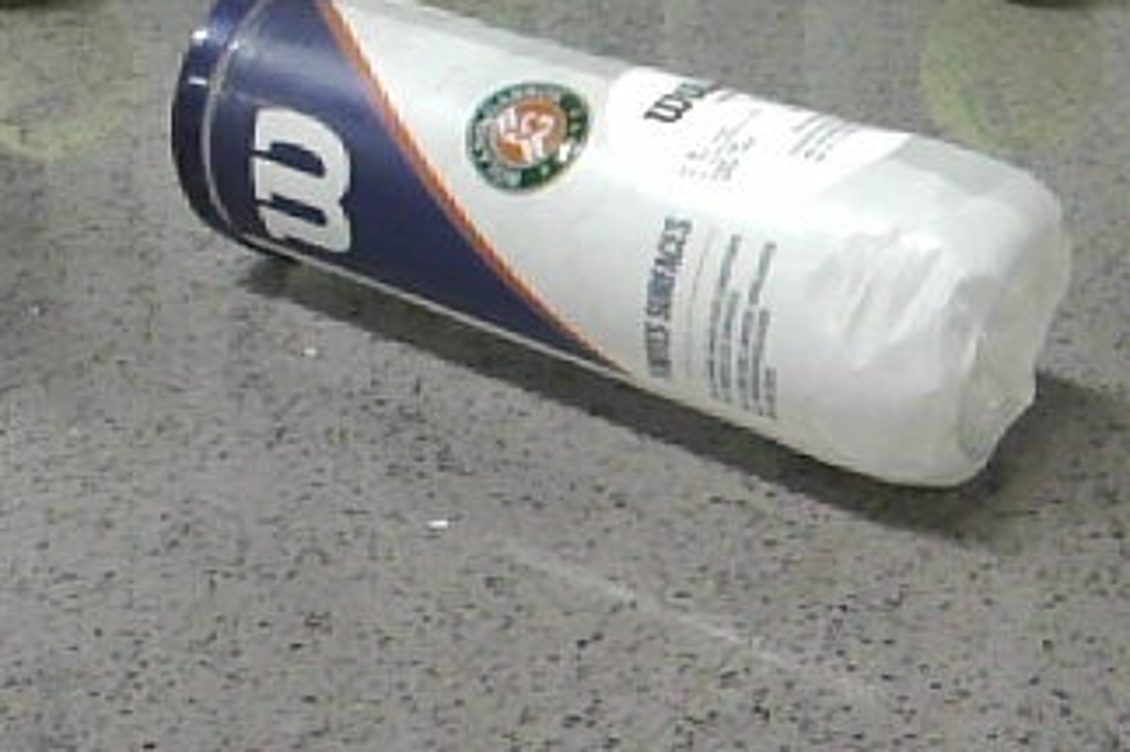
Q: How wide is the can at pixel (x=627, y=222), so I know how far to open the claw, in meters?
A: Somewhere near 0.070 m.
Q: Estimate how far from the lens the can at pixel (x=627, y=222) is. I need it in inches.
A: It's roughly 14.9 in from the lens.
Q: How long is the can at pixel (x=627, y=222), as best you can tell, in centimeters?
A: It comes to about 22.2 cm.
